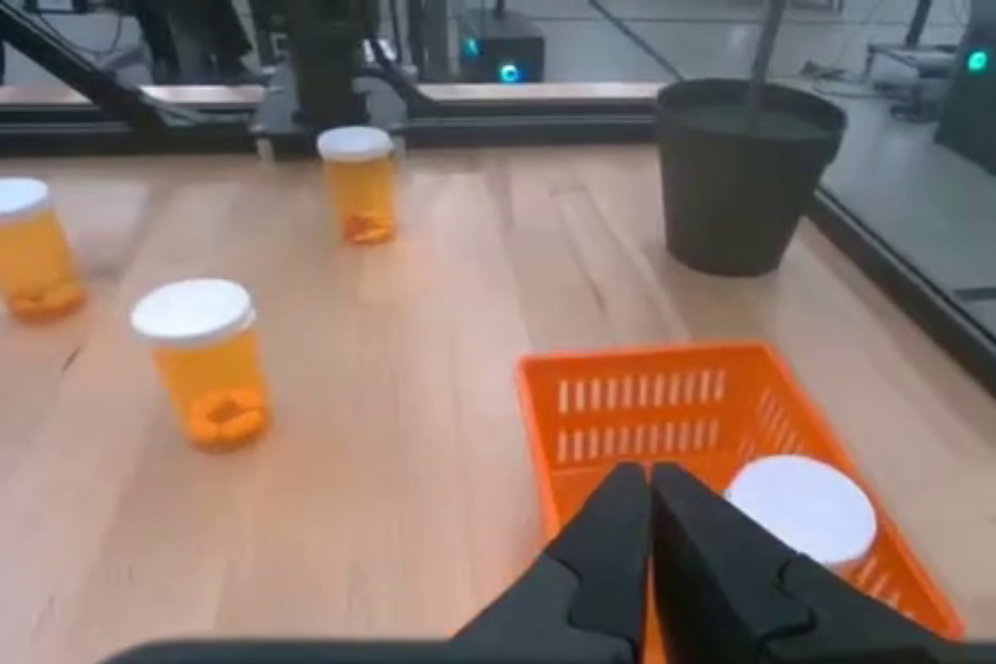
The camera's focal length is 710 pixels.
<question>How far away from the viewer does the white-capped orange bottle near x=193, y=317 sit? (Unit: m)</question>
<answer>0.291m</answer>
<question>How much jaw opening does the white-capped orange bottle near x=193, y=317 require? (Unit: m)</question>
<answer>0.040m</answer>
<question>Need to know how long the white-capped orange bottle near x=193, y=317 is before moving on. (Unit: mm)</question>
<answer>74mm</answer>
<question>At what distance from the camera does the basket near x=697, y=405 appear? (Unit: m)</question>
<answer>0.318m</answer>
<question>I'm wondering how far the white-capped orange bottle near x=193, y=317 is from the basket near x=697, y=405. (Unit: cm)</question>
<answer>21.7cm</answer>
